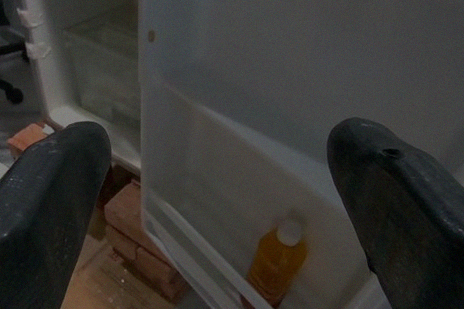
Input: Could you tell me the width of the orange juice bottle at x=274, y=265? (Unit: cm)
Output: approx. 5.8 centimeters
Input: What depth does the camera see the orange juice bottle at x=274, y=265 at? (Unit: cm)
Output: approx. 47.6 centimeters
